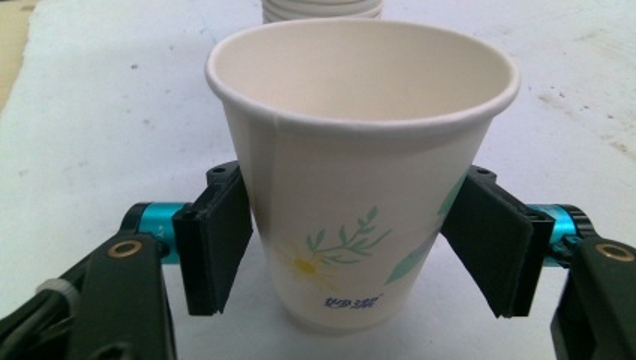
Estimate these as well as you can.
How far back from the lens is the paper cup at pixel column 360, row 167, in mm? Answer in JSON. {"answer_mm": 60}
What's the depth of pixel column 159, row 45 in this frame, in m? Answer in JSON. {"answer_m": 0.249}
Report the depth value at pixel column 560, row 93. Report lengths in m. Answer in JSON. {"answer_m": 0.223}
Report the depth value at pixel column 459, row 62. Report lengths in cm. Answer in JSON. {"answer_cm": 8.6}
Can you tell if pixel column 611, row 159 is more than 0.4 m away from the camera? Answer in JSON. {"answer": false}
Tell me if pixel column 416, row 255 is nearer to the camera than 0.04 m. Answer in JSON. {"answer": false}
